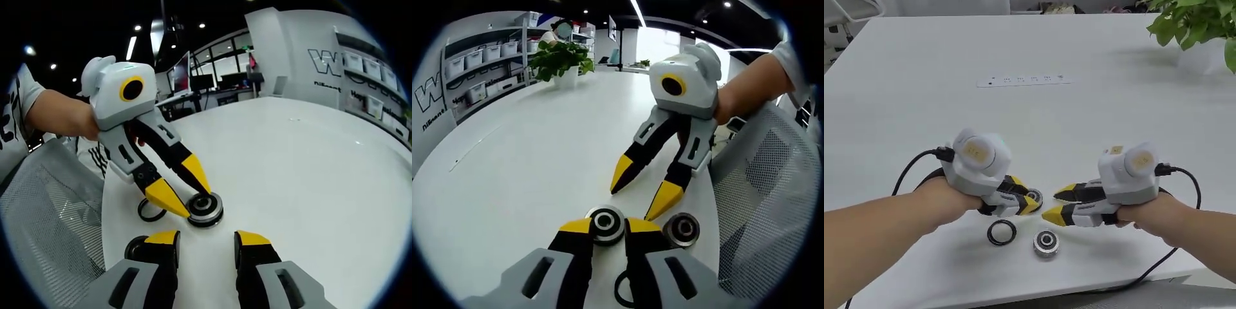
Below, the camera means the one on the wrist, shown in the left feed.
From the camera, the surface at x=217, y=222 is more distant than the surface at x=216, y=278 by 5 centimeters.
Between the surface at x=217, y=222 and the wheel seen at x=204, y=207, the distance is 2 centimeters.
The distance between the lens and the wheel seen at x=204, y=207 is 14 centimeters.
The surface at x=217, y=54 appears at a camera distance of 306 centimeters.
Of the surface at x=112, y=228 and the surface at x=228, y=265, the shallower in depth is the surface at x=228, y=265.
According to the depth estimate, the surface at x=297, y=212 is 12 centimeters from the camera.
